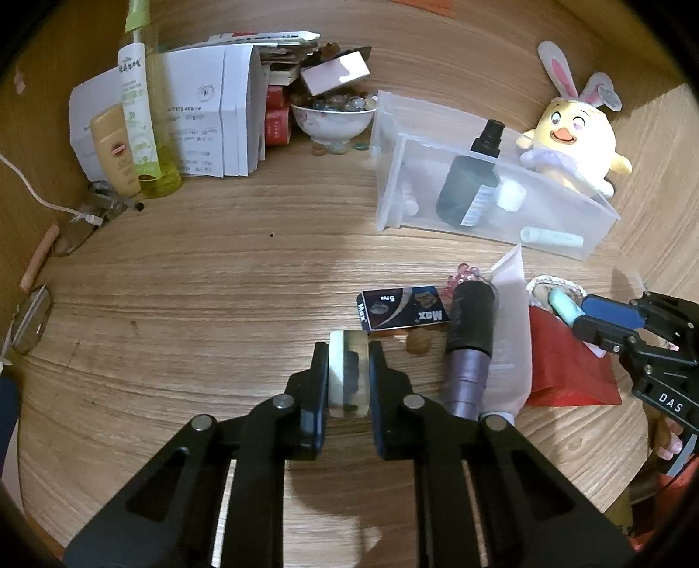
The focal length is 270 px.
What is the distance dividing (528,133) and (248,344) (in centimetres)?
51.3

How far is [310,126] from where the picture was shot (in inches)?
10.33

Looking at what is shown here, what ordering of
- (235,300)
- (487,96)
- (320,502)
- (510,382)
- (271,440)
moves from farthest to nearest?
(487,96) → (235,300) → (510,382) → (320,502) → (271,440)

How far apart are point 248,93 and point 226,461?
24.2cm

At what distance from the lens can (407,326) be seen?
5.46 inches

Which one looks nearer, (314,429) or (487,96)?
(314,429)

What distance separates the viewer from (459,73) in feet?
0.923

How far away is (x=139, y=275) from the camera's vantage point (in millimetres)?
146

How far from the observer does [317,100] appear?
0.808 ft

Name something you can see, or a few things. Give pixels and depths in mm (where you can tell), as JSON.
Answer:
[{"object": "small clear block", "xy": [347, 376]}, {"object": "cluttered wooden table", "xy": [196, 284], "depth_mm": 148}]

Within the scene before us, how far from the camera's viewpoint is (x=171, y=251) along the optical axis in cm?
16.3

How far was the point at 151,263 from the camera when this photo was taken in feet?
0.504

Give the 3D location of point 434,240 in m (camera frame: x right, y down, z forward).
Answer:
(0.066, -0.033, 0.200)

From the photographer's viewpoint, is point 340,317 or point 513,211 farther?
point 513,211

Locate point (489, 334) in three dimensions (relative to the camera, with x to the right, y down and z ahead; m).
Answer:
(0.070, 0.026, 0.120)

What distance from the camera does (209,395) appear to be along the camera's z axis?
10.8cm

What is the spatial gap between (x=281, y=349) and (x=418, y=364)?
7.1 centimetres

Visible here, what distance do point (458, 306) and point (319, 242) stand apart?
0.101 meters
